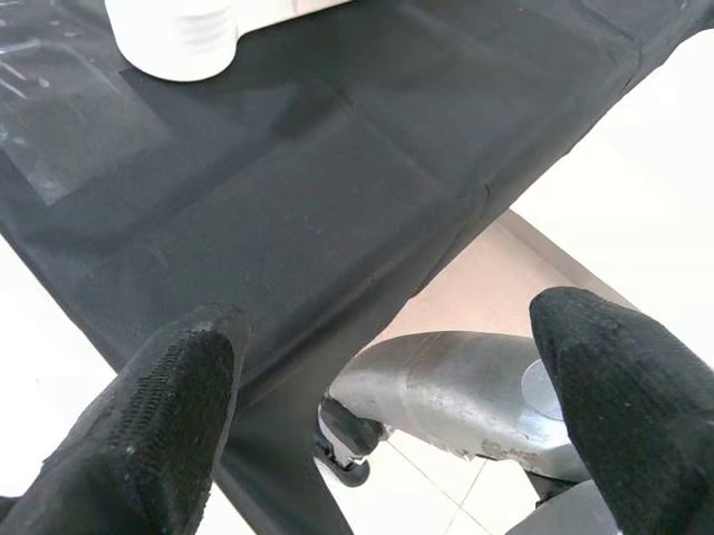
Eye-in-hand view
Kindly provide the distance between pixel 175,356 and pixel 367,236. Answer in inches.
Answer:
~7.0 inches
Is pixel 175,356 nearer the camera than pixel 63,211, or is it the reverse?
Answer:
Pixel 175,356 is closer to the camera.
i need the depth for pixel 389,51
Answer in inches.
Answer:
Roughly 12.6 inches from the viewpoint.
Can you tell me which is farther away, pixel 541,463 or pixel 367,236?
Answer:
Pixel 541,463 lies farther out.
